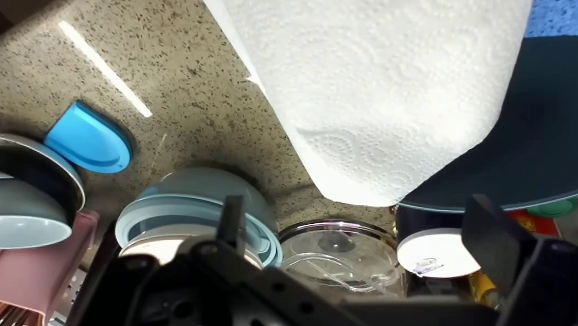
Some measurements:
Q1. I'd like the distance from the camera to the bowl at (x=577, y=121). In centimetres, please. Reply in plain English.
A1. Around 31.9 cm.

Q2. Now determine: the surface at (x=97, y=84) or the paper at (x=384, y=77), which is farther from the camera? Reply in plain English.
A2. the surface at (x=97, y=84)

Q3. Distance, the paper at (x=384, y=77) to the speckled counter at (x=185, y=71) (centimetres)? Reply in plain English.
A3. I'd say 27.3 cm.

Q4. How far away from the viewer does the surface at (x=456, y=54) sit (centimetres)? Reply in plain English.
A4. 22.9 cm, roughly.

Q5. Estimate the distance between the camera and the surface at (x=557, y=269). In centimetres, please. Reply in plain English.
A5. I'd estimate 10.5 cm.

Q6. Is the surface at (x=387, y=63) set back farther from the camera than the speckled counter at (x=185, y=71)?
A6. No

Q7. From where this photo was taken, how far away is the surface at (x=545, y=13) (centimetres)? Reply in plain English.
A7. Close to 30.9 cm.

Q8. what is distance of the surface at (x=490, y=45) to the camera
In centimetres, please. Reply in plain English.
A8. The camera is 22.9 cm from the surface at (x=490, y=45).

